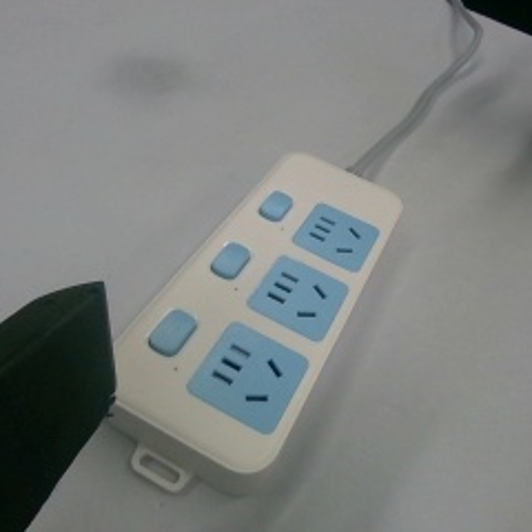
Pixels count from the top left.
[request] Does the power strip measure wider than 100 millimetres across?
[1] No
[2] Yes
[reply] 1
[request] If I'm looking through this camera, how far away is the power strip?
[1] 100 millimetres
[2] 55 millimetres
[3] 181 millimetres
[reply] 3
